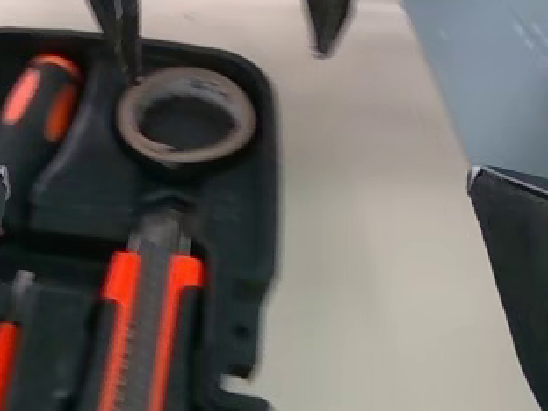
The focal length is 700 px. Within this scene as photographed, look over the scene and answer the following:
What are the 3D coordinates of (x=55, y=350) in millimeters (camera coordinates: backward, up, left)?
(-198, -42, 63)

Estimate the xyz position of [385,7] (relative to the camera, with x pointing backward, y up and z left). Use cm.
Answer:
(-34.7, 9.8, -5.5)

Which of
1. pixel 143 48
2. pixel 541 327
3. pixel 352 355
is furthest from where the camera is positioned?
pixel 143 48

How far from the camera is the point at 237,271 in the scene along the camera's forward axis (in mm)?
220

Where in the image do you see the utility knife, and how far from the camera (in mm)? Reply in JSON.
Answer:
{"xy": [134, 382], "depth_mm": 190}

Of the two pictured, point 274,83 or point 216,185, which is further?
point 274,83

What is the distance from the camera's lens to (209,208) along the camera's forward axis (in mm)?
236

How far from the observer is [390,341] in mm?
237

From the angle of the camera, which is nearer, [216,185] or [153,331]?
[153,331]

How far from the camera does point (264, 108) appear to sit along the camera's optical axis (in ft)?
0.853

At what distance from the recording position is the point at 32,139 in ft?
0.797

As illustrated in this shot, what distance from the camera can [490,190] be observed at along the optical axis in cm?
10.4

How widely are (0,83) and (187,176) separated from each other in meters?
0.092

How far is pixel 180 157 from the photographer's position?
0.242 metres

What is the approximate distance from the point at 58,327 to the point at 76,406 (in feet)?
0.079

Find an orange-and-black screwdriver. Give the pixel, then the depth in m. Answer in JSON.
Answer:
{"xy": [37, 92], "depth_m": 0.255}

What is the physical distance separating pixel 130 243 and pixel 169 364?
0.158 ft

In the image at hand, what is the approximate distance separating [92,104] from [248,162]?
0.210ft

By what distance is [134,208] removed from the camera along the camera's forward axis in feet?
0.769
